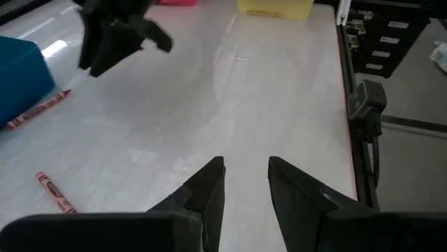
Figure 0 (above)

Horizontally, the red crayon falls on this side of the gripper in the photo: left
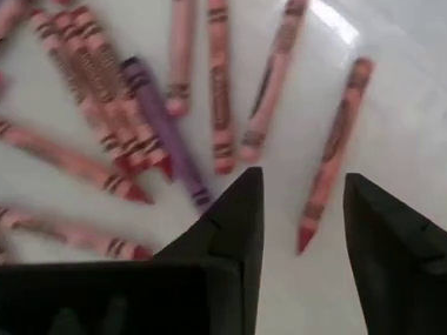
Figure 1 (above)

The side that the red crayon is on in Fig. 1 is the right.
